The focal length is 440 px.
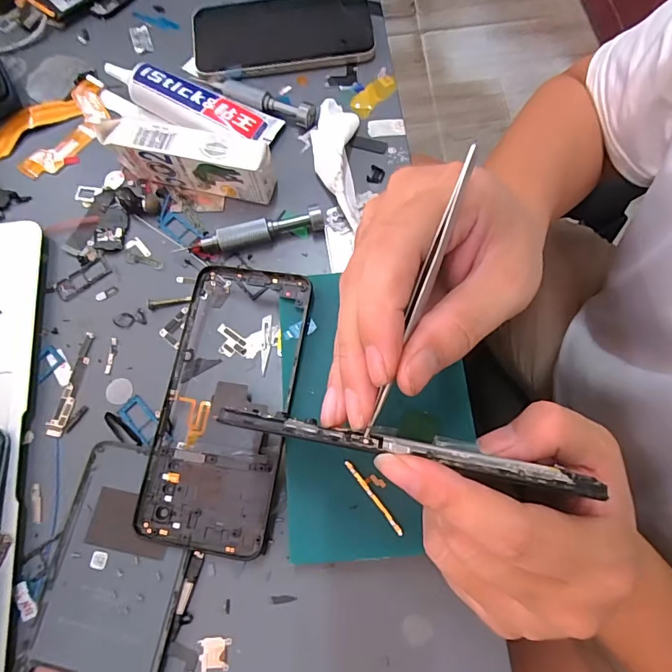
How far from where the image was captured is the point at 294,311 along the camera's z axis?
271 mm

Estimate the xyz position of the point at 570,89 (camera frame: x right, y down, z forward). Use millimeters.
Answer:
(188, -198, 354)

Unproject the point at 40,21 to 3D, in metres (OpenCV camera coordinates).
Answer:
(-0.253, -0.270, 0.378)

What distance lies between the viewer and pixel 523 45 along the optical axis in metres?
1.284

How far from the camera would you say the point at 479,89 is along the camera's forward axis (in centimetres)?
124.8

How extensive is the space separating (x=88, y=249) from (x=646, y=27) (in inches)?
16.41

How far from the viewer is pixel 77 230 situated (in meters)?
0.315

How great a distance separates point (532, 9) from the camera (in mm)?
1315

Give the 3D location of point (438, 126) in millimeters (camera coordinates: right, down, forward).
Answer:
(280, -575, 1207)

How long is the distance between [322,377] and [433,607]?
0.448 ft

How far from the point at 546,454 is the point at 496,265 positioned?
8.6 centimetres

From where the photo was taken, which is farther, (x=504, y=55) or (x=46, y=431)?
(x=504, y=55)

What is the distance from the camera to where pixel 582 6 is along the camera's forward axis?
4.198 ft

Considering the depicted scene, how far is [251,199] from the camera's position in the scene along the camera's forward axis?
315 mm

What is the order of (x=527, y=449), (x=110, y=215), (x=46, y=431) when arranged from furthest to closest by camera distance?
(x=110, y=215), (x=46, y=431), (x=527, y=449)

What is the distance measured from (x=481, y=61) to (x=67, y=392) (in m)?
1.424

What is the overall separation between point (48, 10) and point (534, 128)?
42.0 centimetres

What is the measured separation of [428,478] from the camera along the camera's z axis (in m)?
0.164

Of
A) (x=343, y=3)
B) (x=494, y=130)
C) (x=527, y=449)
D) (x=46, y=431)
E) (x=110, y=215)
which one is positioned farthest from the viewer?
(x=494, y=130)

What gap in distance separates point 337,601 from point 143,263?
247 mm

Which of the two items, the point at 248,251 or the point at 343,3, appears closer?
the point at 248,251

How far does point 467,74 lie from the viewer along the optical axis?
126.9cm

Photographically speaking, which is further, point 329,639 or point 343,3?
point 343,3
